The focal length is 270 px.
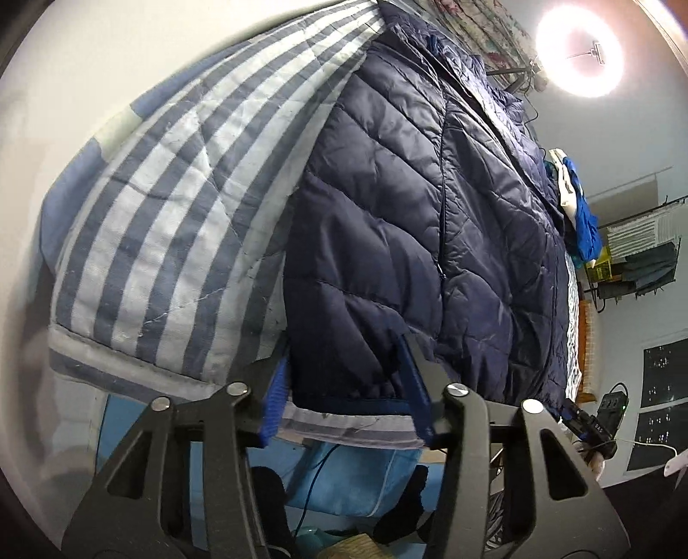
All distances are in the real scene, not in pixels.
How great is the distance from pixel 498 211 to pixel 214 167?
25.4cm

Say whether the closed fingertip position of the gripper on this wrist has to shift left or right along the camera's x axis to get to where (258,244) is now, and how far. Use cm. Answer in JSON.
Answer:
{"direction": "left", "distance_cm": 4.1}

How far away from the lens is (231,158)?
0.393 feet

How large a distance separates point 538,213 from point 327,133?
277 millimetres

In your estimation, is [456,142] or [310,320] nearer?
[310,320]

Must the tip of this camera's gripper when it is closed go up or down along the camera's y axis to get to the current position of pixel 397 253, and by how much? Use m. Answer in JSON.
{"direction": "up", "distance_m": 0.046}

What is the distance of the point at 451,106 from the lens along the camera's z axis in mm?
244

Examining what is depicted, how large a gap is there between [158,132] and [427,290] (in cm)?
17.8

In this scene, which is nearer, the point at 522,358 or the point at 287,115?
the point at 287,115

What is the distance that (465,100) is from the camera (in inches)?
11.40

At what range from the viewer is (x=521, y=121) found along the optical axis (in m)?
0.505

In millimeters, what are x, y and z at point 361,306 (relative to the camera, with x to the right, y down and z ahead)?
(8, 15, 121)

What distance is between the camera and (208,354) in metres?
0.105

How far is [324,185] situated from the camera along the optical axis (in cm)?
13.6

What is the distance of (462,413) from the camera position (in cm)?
6.4

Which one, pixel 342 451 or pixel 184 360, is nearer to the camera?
pixel 184 360

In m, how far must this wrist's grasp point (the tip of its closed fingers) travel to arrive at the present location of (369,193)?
0.086

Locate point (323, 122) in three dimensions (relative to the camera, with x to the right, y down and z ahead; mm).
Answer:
(-13, -101, 156)

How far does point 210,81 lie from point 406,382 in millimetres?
195

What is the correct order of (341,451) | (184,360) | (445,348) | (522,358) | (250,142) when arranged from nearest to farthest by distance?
(184,360) → (250,142) → (445,348) → (522,358) → (341,451)

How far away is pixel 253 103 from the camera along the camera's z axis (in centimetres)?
12.9

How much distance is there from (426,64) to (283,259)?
316 mm

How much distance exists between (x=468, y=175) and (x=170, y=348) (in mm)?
274

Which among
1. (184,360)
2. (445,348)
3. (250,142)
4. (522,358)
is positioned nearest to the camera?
(184,360)

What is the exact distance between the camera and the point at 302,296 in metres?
0.115

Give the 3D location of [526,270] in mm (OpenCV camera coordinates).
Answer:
(194, -4, 232)

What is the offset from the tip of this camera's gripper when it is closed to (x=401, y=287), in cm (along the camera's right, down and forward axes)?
(3.2, -2.8, 1.2)
